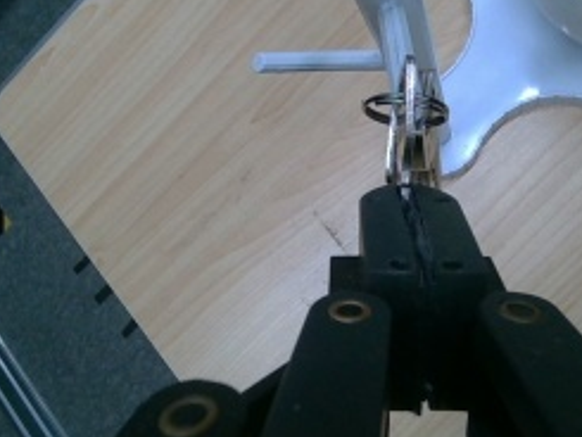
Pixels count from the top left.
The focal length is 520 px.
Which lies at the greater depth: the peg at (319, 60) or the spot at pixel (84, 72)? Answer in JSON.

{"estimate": "spot at pixel (84, 72)"}

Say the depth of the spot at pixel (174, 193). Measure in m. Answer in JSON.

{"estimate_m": 0.386}

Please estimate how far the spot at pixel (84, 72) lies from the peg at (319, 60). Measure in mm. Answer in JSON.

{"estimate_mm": 297}

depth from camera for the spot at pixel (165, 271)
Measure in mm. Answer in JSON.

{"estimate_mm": 383}

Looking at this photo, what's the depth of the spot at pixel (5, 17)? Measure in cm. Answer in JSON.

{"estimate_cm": 128.2}

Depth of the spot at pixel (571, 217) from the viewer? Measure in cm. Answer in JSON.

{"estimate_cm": 29.2}

